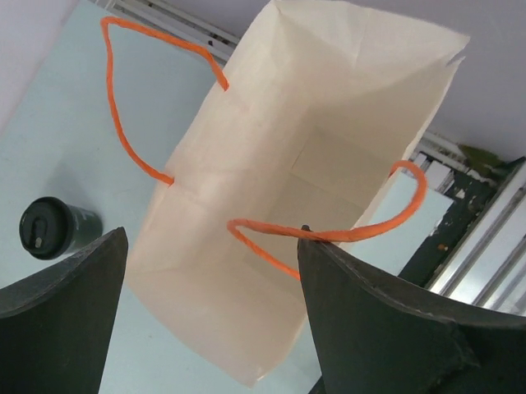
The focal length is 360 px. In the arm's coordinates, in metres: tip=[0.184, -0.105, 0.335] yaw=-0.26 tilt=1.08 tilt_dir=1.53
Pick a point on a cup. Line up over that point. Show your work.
Cup: pixel (56, 228)
Spot straight below the gripper: (310, 243)
Error right in the picture ~ -0.318 m
Error up in the picture ~ 0.021 m
Picture right, in the arm's axes = (cos(yaw), sin(yaw)) = (cos(-0.26), sin(-0.26)) = (0.966, -0.257)
Picture up, in the arm's axes = (-sin(yaw), cos(yaw)) = (0.257, 0.966)
Move = error right * picture right + error up * picture up = -0.318 * (0.966, -0.257) + 0.021 * (0.257, 0.966) = (-0.302, 0.102) m
Target = tip + move = (0.184, -0.105) + (-0.302, 0.102) = (-0.118, -0.003) m
Length of the move = sqrt((-0.302)**2 + 0.102**2) = 0.319 m
Lined up before moving (within 0.02 m)? 0.319 >= 0.02, so no
